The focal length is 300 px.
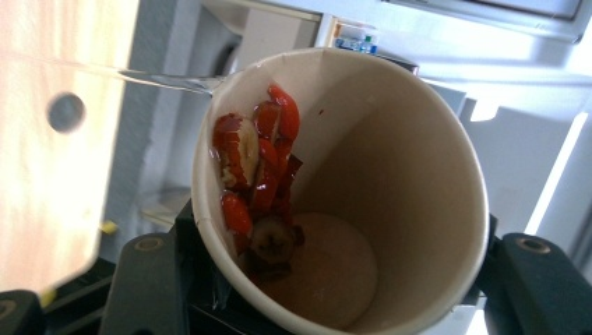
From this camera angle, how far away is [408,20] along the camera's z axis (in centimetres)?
131.8

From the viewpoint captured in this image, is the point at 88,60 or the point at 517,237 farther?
the point at 88,60

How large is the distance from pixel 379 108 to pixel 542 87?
1921 mm

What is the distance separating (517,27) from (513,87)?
1.570ft

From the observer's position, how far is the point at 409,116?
96 millimetres

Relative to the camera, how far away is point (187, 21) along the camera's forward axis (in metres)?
1.505

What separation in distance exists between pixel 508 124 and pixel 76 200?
216.7 cm

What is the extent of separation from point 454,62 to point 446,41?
223 millimetres

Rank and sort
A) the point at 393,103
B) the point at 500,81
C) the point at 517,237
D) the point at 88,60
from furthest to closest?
1. the point at 500,81
2. the point at 88,60
3. the point at 393,103
4. the point at 517,237

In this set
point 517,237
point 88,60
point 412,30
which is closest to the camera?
point 517,237

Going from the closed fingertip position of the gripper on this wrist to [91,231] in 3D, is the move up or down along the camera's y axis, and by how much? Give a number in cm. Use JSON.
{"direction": "down", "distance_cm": 9.2}

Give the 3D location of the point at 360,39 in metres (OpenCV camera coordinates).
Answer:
(0.316, -0.614, 1.455)

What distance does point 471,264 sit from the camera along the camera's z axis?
67mm

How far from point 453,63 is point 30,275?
69.40 inches

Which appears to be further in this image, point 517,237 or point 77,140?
point 77,140

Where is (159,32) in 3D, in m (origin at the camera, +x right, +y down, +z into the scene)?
(-0.601, -0.598, 1.339)

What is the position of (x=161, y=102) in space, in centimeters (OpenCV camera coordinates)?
(-66.4, -32.1, 149.9)

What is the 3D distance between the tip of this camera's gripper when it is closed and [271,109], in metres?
0.034

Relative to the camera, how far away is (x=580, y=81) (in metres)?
1.411

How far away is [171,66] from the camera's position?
1482 millimetres

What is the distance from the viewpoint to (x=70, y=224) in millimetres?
423

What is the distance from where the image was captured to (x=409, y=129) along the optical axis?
0.098 metres

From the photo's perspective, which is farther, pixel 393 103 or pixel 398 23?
pixel 398 23

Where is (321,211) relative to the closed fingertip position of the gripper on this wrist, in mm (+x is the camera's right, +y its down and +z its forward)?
(6, 17, 53)

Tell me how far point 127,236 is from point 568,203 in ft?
8.351

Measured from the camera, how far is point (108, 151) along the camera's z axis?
45.0 cm

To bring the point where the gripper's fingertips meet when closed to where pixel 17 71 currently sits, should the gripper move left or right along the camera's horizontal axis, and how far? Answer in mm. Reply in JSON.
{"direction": "left", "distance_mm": 288}
